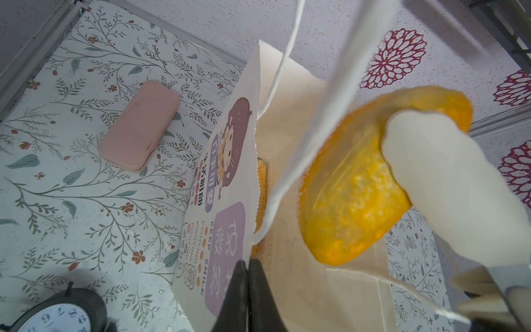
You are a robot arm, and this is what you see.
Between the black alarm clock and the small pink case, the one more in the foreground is the black alarm clock.
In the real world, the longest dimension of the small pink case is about 6.4 inches.
